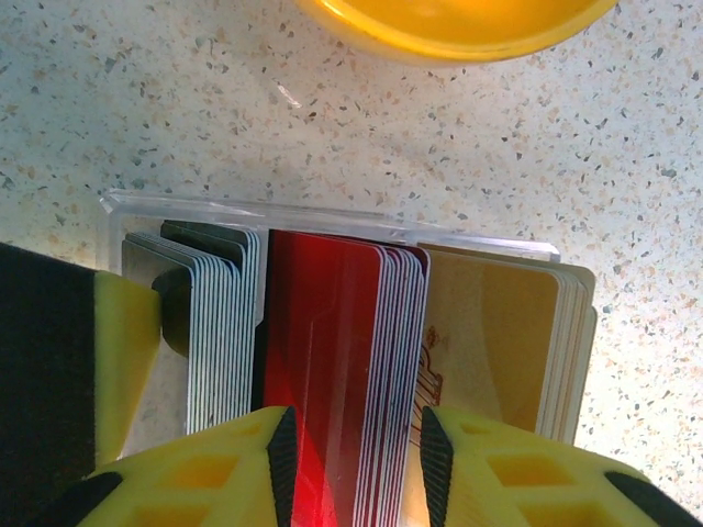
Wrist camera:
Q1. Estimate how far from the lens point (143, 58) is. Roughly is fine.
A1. About 130 millimetres.

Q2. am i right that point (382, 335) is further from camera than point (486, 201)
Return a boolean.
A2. False

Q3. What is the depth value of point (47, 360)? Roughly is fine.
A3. About 62 millimetres.

